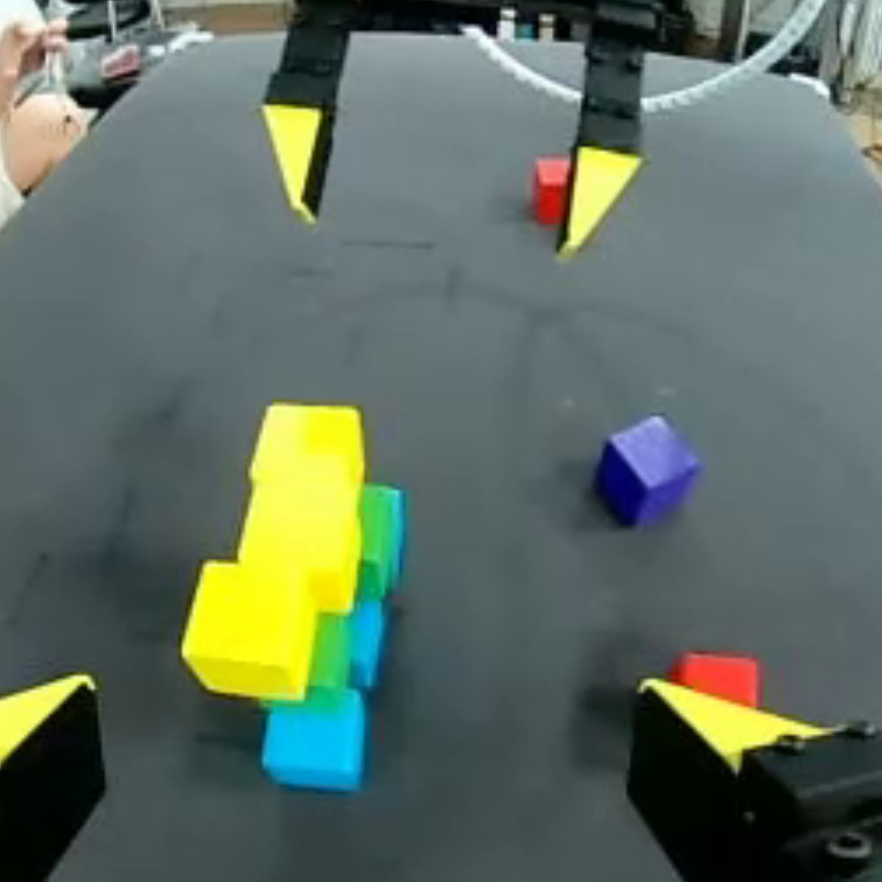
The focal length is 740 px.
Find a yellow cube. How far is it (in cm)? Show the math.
Location: (246, 642)
Edge pixels: (189, 621), (314, 636)
Size in pixels = sqrt((314 - 189)**2 + (636 - 621)**2) = 126 px
Physical size ~ 3.6 cm
Depth = focal length * physical size / size in pixels = 740 * 3.6 / 126 = 21.1 cm
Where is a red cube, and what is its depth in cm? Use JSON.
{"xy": [722, 677], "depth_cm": 23.0}
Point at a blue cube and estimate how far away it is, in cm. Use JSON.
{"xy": [316, 740], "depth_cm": 23.0}
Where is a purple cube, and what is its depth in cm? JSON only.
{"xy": [652, 467], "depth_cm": 29.1}
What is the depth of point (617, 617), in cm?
28.2
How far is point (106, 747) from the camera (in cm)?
25.9
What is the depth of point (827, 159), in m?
0.502
